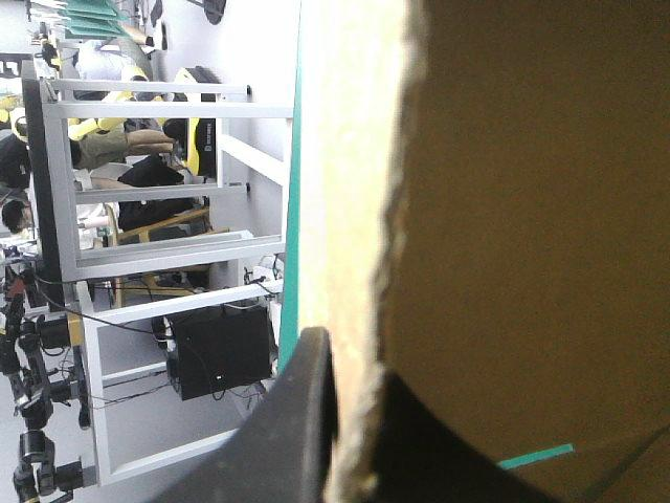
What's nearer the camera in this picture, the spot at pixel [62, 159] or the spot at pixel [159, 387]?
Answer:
spot at pixel [62, 159]
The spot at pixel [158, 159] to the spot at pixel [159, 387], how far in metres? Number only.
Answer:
1.63
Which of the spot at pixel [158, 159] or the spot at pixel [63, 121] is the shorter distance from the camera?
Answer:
spot at pixel [63, 121]
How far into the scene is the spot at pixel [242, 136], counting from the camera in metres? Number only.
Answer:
2.88
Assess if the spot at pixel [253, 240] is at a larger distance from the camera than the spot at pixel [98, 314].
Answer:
yes
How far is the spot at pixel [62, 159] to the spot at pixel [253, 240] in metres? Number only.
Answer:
0.84
